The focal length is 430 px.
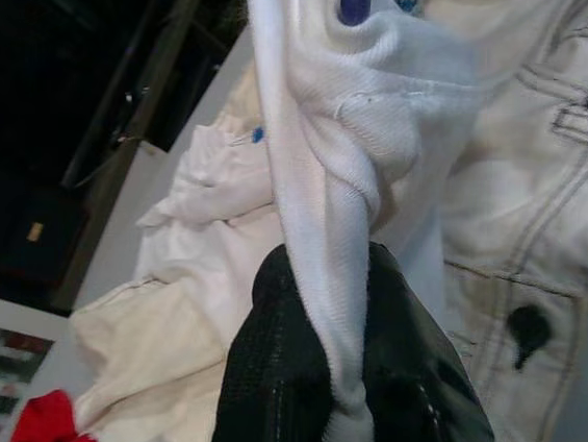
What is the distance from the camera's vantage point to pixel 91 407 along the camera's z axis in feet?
1.384

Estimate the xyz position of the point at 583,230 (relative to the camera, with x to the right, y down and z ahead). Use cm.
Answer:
(12.8, 0.4, 18.8)

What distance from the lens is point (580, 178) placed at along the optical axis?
0.652ft

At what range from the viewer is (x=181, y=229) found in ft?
1.687

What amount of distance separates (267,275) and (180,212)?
1.516ft

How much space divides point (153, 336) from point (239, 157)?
0.192 m

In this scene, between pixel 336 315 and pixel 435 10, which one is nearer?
pixel 336 315

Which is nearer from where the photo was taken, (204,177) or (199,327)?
(199,327)

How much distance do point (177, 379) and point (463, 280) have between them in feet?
0.748

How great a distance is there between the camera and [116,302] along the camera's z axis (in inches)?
17.62

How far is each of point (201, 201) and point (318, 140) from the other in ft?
1.323

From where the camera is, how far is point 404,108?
0.230ft

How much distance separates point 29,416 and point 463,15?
2.385ft

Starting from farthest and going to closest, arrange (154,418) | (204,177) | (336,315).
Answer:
(204,177), (154,418), (336,315)

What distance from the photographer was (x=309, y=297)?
0.062 meters

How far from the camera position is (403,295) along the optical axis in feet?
0.215

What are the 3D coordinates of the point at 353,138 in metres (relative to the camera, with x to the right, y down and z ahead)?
(0.009, -0.013, 0.067)

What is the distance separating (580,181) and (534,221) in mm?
27

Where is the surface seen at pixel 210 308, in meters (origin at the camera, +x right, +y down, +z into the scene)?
(-0.065, 0.068, 0.330)

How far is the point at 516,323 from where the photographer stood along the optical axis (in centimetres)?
19.1

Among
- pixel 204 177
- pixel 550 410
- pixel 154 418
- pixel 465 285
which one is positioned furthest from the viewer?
pixel 204 177

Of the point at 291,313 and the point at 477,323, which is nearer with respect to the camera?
the point at 291,313

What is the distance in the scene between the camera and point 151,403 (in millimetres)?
339
